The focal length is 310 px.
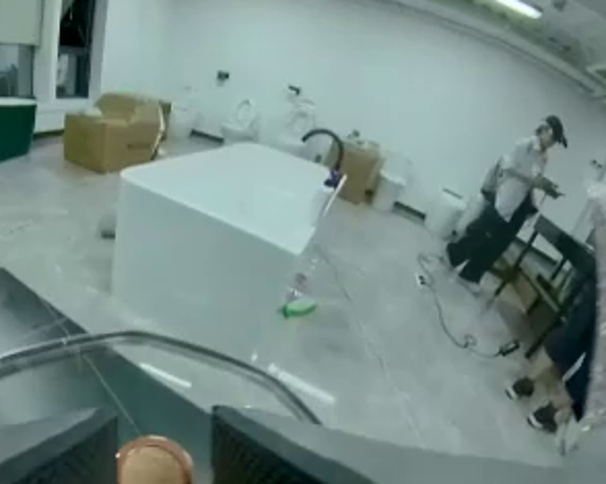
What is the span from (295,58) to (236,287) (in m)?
3.963

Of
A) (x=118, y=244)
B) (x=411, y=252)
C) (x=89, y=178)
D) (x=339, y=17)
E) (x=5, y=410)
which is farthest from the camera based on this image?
(x=339, y=17)

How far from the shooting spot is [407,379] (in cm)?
154.7

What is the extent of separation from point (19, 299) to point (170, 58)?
5.149 metres

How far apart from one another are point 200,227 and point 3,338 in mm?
824

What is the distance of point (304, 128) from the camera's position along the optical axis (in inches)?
167.42

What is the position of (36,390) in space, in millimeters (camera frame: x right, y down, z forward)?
(-176, 109, 148)

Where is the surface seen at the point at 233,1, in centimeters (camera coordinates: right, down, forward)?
(-66.4, -337.2, 376.8)

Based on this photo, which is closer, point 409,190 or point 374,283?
point 374,283

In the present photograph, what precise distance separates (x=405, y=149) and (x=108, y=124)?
3580 millimetres

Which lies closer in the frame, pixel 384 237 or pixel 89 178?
pixel 89 178

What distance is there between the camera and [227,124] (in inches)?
155.42

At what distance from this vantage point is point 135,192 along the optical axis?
3.228 feet

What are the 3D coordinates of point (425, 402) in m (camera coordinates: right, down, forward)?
(0.617, 0.724, 1.457)

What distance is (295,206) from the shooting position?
1292 millimetres

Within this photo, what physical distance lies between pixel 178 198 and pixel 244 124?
11.337 feet

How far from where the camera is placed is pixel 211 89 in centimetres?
427.6

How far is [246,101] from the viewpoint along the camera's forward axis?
162.23 inches

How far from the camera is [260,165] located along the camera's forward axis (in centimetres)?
175.6

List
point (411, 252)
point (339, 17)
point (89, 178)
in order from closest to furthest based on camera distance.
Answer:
1. point (89, 178)
2. point (411, 252)
3. point (339, 17)

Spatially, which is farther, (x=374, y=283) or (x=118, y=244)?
(x=374, y=283)

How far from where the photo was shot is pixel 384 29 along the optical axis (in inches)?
148.15

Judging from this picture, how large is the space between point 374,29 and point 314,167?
2837 millimetres
